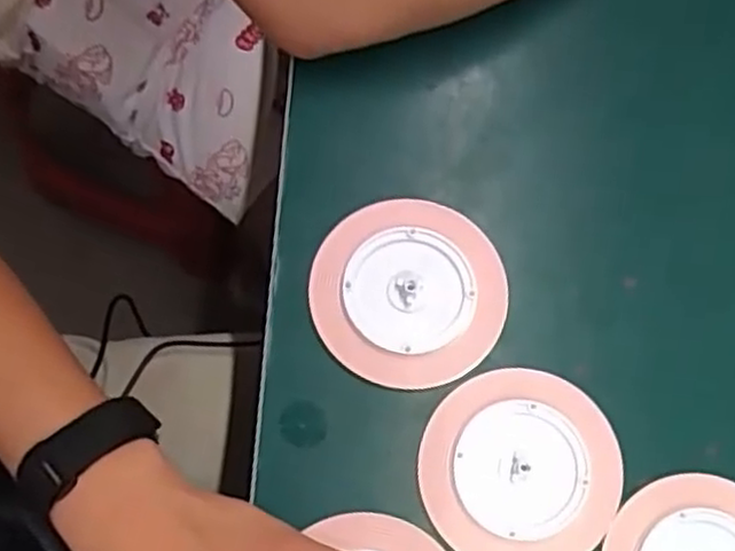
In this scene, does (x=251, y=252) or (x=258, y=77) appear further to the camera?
(x=251, y=252)

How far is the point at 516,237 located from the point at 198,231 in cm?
70.0

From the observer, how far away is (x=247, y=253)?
1.053m

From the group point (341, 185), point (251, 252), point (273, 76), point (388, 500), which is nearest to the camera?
point (388, 500)

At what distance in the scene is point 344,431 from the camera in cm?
39.5

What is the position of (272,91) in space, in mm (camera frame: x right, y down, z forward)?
(-74, -145, 655)

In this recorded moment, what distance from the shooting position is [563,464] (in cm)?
38.8

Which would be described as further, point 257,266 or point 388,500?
point 257,266

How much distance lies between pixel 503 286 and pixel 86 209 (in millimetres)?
872

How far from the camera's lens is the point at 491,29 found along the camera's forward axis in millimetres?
476

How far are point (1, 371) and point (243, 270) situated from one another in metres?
0.691

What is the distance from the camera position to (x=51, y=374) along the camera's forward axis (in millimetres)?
399

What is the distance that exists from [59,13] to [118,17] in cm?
4.6

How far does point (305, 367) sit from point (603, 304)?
6.43 inches

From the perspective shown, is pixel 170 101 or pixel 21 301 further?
pixel 170 101

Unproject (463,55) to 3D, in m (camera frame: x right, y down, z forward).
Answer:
(0.057, -0.128, 0.476)

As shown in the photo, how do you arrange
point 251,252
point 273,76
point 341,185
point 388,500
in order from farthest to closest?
point 251,252 → point 273,76 → point 341,185 → point 388,500

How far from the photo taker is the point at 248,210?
689 mm

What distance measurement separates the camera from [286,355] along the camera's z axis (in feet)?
1.337

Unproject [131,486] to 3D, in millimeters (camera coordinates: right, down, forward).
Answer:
(-105, 95, 357)

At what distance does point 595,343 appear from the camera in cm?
41.5

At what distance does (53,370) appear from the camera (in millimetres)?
400

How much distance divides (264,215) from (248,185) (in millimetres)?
31
